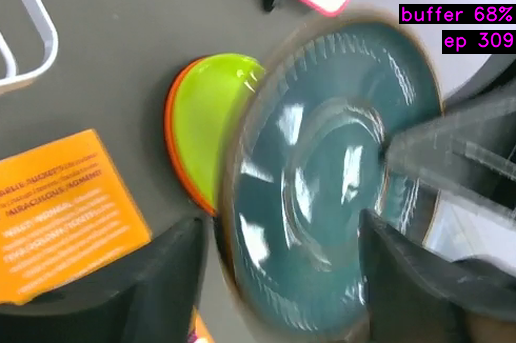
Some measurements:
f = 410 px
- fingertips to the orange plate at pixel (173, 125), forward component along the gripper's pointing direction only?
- I'd say 5.4 inches.
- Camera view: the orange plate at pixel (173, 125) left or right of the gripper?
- The orange plate at pixel (173, 125)? left.
